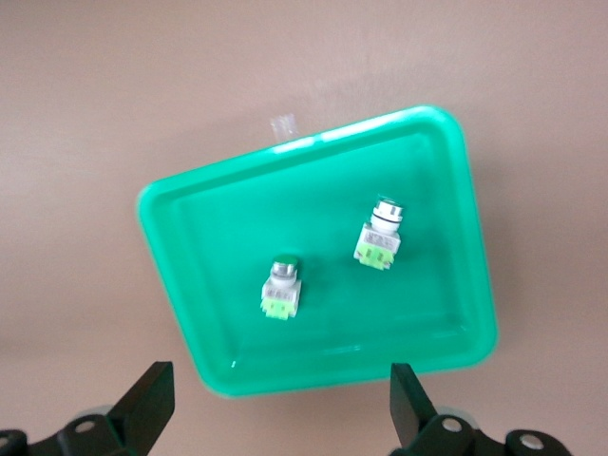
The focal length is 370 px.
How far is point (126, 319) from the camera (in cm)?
48.0
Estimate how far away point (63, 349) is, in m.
0.51
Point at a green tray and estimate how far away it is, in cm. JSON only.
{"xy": [210, 247], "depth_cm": 42.8}
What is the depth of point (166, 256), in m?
0.40
